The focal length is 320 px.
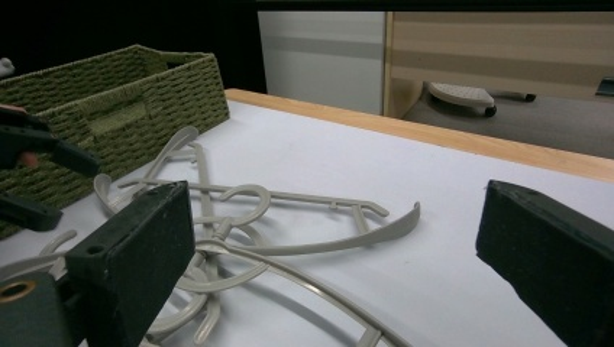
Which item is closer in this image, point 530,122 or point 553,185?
point 553,185

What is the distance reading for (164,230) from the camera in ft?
0.257

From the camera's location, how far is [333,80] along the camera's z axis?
1.650 metres

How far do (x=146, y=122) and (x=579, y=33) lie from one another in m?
1.371

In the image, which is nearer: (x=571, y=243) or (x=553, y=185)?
(x=571, y=243)

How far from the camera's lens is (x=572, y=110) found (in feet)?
5.562

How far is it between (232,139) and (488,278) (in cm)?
40.9

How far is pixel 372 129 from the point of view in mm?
534

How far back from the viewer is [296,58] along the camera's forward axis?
169.1 cm

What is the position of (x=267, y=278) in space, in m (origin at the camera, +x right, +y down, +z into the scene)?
(-0.037, 0.098, 0.293)

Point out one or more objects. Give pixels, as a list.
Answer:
- hangers (290,210)

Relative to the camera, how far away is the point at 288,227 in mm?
345

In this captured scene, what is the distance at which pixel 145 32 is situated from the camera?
1.220 meters

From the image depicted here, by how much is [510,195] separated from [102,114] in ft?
1.635

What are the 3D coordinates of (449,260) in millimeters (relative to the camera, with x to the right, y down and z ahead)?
(132, 81, 289)

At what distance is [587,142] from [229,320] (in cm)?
182.3

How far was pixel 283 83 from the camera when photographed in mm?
1819

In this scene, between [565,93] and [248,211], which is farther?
[565,93]
